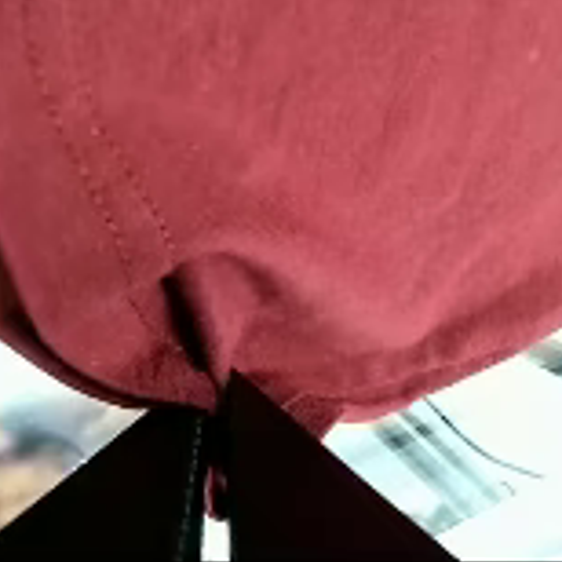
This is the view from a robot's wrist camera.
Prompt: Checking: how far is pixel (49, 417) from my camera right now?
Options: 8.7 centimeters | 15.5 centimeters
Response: 15.5 centimeters

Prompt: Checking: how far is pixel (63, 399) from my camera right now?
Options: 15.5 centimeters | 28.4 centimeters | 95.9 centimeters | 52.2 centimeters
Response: 15.5 centimeters

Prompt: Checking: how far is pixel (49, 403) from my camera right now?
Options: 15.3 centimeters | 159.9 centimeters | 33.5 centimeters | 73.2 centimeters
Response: 15.3 centimeters

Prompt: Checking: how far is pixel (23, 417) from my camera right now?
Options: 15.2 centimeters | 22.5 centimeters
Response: 15.2 centimeters

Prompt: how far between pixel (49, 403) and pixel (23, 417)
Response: 0.5 centimeters

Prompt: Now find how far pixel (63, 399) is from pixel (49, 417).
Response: 0.4 centimeters

